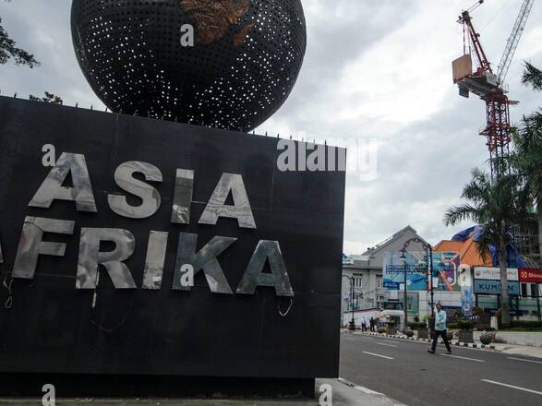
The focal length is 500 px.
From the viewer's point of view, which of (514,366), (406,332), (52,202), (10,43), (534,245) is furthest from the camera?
(534,245)

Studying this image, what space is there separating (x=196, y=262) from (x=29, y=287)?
128 centimetres

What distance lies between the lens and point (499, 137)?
60.3 m

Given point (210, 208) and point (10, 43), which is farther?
point (10, 43)

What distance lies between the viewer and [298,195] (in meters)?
4.72

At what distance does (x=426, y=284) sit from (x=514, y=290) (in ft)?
38.2

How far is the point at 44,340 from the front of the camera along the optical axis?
162 inches

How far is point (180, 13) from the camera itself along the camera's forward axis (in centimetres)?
438

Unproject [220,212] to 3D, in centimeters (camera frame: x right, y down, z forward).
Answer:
(-43, 9, 450)

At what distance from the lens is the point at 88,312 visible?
418 cm

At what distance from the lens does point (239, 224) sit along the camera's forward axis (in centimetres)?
454

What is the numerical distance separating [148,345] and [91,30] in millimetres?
2883

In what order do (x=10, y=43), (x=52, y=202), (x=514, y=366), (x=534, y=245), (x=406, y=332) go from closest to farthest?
1. (x=52, y=202)
2. (x=514, y=366)
3. (x=10, y=43)
4. (x=406, y=332)
5. (x=534, y=245)

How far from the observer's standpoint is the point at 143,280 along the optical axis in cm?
429

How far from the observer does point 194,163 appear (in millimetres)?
4547

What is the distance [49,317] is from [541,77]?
18.2 metres

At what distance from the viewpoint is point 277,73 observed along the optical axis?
491 centimetres

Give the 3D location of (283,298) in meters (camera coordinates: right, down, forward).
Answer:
(0.14, 0.86, 4.51)

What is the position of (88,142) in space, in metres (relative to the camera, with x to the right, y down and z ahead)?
(-1.52, -0.52, 4.42)

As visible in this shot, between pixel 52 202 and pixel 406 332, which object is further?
pixel 406 332

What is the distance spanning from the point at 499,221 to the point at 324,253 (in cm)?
2784

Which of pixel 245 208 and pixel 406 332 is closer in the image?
pixel 245 208

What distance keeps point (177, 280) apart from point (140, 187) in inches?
33.6
